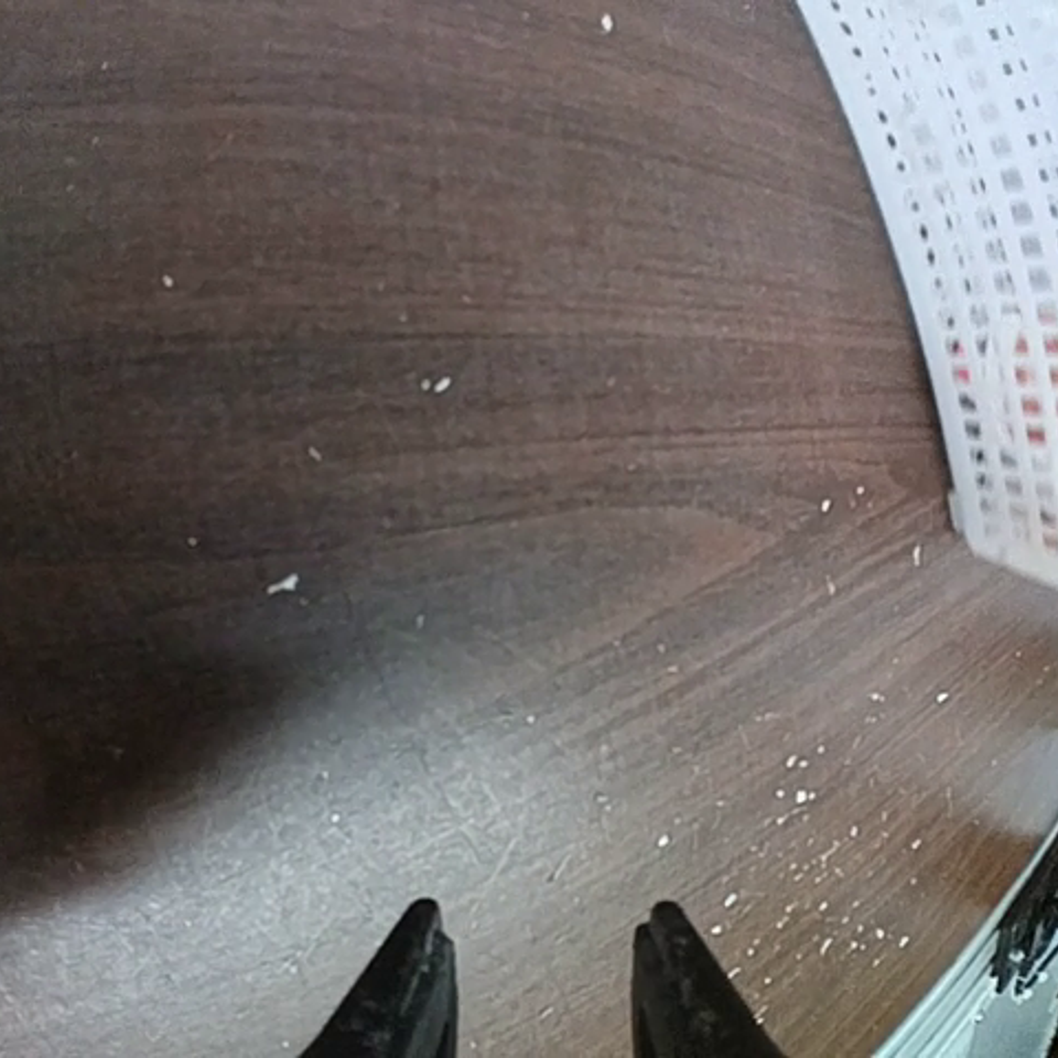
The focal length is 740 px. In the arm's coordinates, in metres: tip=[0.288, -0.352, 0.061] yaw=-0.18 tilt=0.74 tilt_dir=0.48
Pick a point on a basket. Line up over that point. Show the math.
Basket: at (1030, 188)
Going straight down, the gripper lands at: (385, 823)
Error right in the image ≈ 0.183 m
Error up in the image ≈ 0.172 m
Image right, in the arm's axes = (cos(yaw), sin(yaw)) = (cos(-0.18), sin(-0.18)) = (0.984, -0.179)
Image up, in the arm's axes = (-sin(yaw), cos(yaw)) = (0.179, 0.984)
Move = error right * image right + error up * image up = 0.183 * (0.984, -0.179) + 0.172 * (0.179, 0.984) = (0.211, 0.136) m
New position = tip + move = (0.288, -0.352) + (0.211, 0.136) = (0.499, -0.216) m
Length of the move = sqrt(0.211^2 + 0.136^2) = 0.251 m
Lined up already (within 0.02 m)? 0.251 >= 0.02, so no
